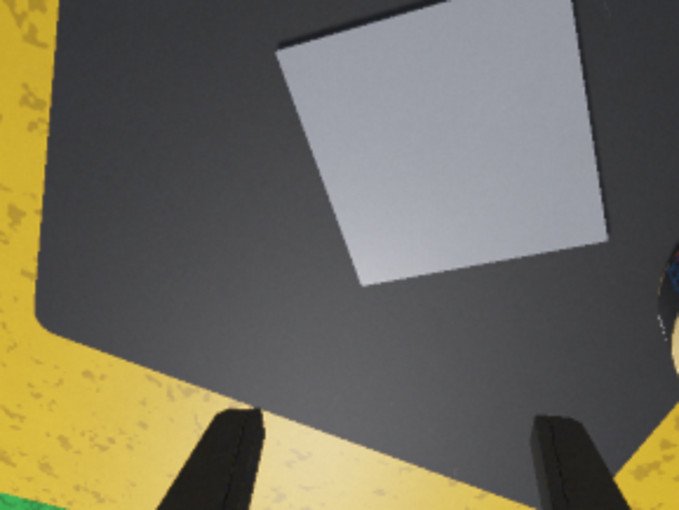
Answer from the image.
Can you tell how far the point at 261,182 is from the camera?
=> about 0.275 metres
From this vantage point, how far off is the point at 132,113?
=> about 0.271 metres
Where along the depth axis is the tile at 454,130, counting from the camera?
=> about 0.246 metres
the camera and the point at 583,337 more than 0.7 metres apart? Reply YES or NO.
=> NO
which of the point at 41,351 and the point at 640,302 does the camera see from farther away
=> the point at 41,351
